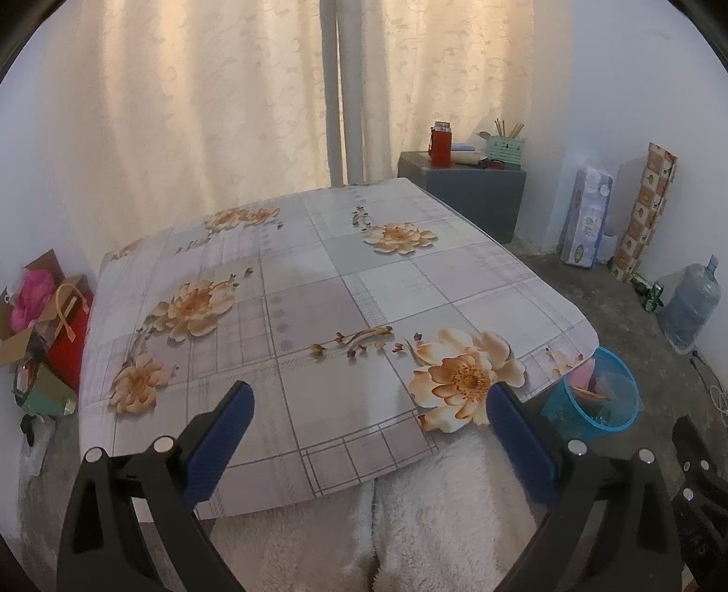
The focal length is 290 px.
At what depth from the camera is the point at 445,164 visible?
1026 mm

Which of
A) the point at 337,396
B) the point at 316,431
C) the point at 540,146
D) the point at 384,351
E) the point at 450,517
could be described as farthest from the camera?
the point at 540,146

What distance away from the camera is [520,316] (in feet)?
0.950

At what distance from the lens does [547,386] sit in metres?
0.222

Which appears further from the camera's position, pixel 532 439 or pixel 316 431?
pixel 316 431

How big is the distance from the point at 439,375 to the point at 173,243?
20.65 inches

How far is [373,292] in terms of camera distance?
33.2cm

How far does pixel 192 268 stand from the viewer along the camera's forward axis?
0.394 m

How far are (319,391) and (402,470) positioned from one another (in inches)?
3.78

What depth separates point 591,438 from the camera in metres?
0.434

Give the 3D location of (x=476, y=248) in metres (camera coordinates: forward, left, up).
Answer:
(0.406, -0.168, 0.072)

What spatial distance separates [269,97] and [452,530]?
1.198 m

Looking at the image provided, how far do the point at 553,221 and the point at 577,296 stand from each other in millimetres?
399

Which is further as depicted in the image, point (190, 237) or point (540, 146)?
point (540, 146)

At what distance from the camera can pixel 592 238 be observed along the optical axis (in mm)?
1055

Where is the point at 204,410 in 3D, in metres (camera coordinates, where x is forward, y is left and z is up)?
(0.213, 0.143, -0.101)

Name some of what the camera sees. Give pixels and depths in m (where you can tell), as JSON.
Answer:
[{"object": "open cardboard box", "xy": [20, 315]}, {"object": "counter", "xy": [320, 292], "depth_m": 0.335}, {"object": "red gift bag", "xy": [69, 338]}, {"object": "blue mesh wastebasket", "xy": [596, 399]}]

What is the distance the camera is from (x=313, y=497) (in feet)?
0.536
